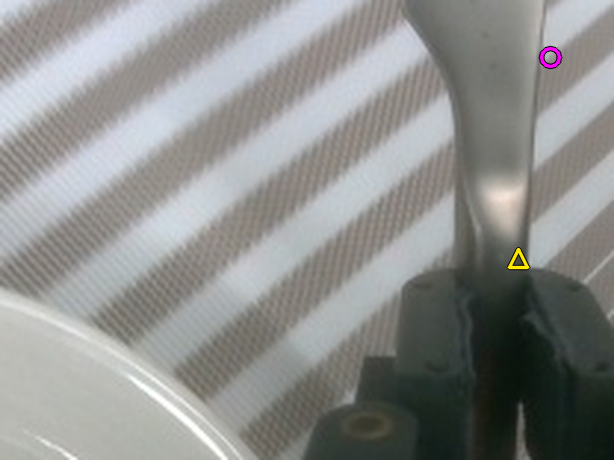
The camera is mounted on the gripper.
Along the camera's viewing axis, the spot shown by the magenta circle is 19.1 cm out.
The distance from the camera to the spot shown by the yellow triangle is 8.6 cm.
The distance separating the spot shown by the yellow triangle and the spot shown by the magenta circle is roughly 12.9 cm.
